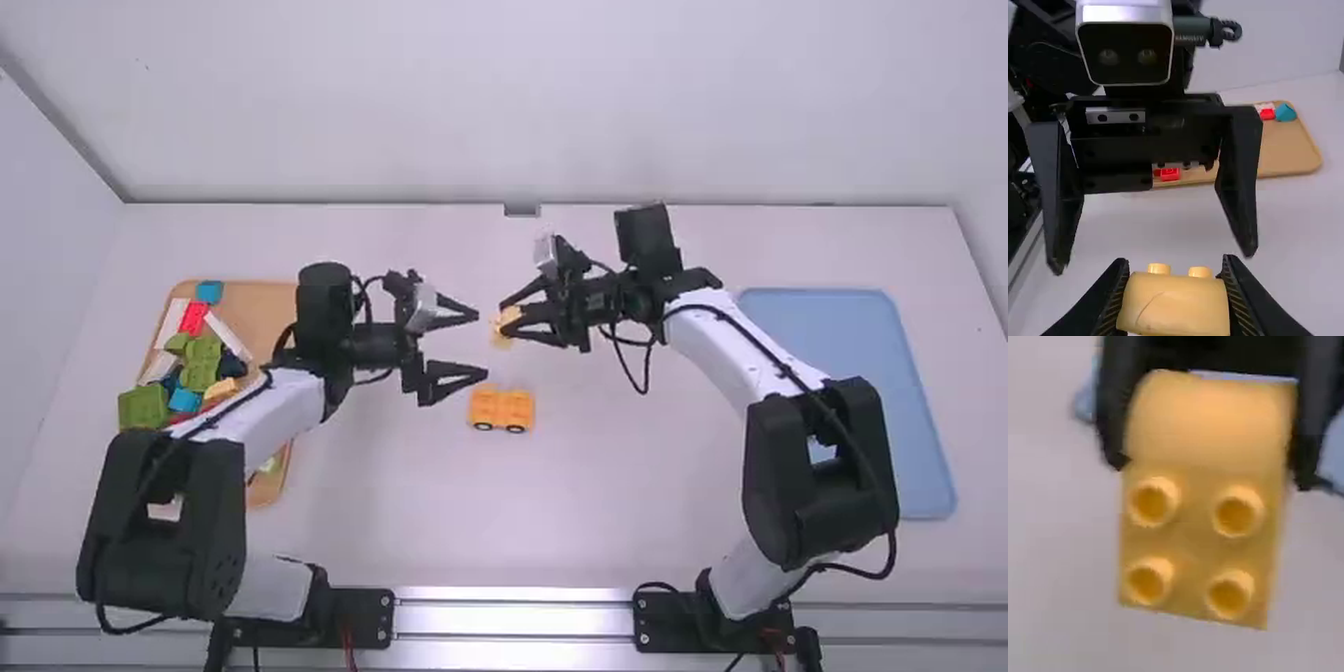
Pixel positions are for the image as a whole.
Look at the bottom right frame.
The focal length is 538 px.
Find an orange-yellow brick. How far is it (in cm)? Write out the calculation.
Pixel: (1203, 556)
Edges: (1190, 617), (1216, 380)
Apparent span = √((1216 − 1190)² + (617 − 380)²) = 238 px
Real span ≈ 4.6 cm
Distance from the camera = focal length × real span ÷ apparent span = 538 × 4.6 ÷ 238 = 10.4 cm
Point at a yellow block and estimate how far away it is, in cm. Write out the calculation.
Pixel: (1203, 438)
Edges: (1190, 617), (1215, 380)
Apparent span = √((1215 − 1190)² + (617 − 380)²) = 238 px
Real span ≈ 4.6 cm
Distance from the camera = focal length × real span ÷ apparent span = 538 × 4.6 ÷ 238 = 10.4 cm
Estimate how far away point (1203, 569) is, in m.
0.10
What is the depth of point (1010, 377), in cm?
59.9
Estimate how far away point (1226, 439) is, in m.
0.10
